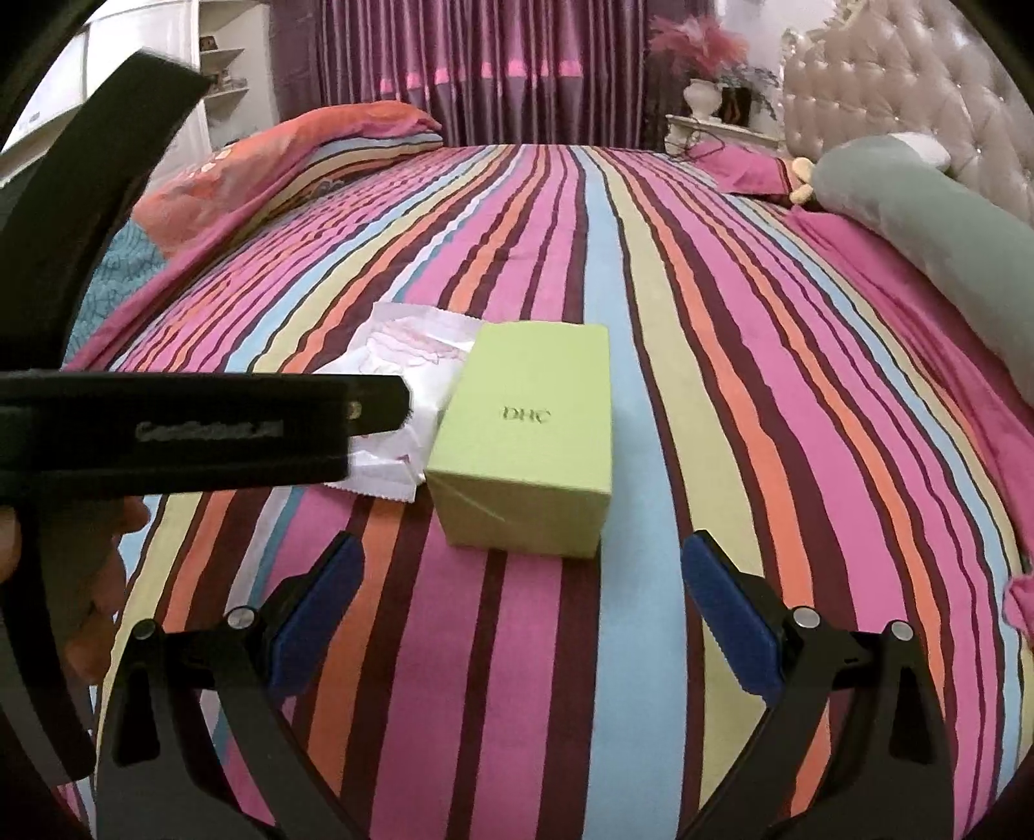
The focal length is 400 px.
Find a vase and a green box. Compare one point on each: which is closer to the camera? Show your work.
Vase: at (705, 106), depth ≈ 118.2 cm
Green box: at (518, 468), depth ≈ 11.4 cm
Compare the depths: 11.4 < 118.2
Answer: green box
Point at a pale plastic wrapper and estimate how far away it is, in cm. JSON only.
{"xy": [421, 345], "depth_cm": 18.4}
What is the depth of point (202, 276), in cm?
40.1
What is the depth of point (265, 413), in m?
0.066
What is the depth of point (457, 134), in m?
2.033
